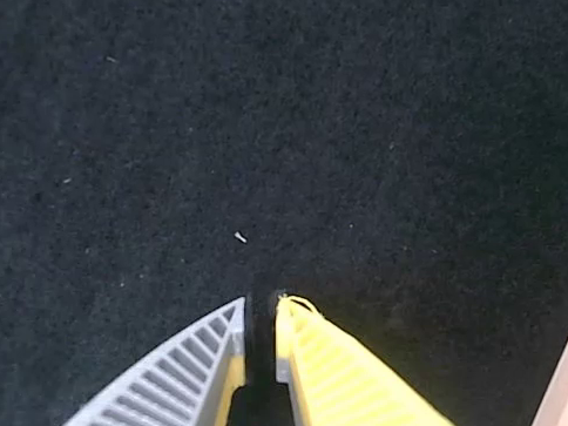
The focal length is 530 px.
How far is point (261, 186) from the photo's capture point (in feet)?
0.451

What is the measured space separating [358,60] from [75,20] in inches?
2.86

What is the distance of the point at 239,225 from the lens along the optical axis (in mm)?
136

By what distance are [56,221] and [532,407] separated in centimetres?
13.1

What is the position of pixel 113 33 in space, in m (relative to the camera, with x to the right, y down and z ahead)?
(-0.043, -0.045, 0.137)

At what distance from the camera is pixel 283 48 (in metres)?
0.141

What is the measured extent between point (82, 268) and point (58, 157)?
2.8cm

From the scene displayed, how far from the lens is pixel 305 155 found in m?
0.139

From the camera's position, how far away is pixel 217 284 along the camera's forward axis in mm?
134

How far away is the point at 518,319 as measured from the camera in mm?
141

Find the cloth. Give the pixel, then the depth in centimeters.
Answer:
(266, 100), 13.9 centimeters

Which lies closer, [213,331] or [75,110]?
[213,331]

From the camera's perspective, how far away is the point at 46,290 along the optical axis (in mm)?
131

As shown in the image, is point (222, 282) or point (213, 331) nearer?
point (213, 331)

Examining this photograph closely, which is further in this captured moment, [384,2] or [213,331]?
[384,2]

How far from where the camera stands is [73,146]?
0.134 metres

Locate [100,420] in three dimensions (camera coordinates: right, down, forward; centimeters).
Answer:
(-3.0, 3.3, 8.5)

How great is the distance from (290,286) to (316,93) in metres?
0.051
